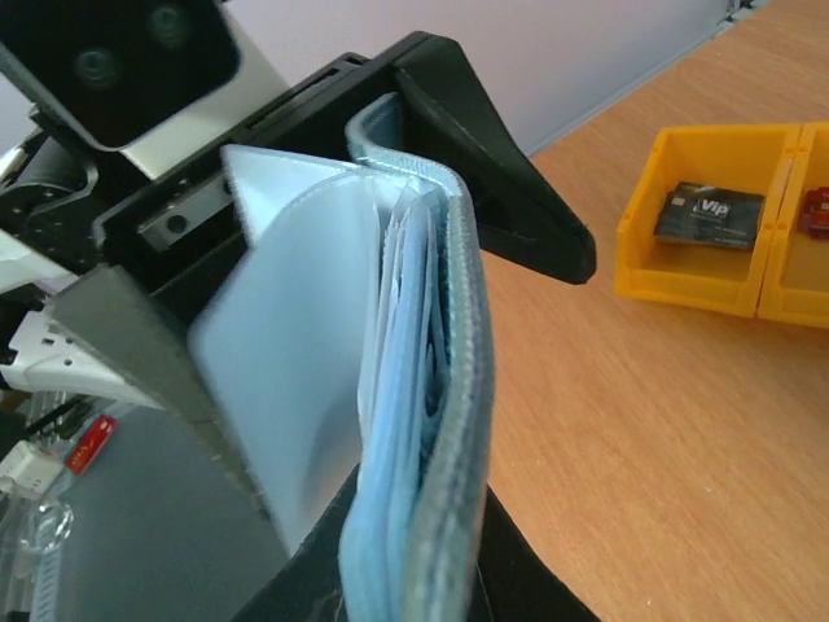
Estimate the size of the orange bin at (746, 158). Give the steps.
Actual span ~ 18.1 cm
Edges: (678, 304), (723, 125)
Span in pixels = sqrt((723 - 678)**2 + (304 - 125)**2) = 185 px
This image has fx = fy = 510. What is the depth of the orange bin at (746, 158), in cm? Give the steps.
Distance = focal length * actual span / span in pixels = 510 * 18.1 / 185 = 49.9 cm
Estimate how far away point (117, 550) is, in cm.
62.9
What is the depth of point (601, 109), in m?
0.715
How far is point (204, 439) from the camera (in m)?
0.108
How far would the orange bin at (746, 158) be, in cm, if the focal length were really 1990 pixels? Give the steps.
Distance = focal length * actual span / span in pixels = 1990 * 18.1 / 185 = 194.7 cm
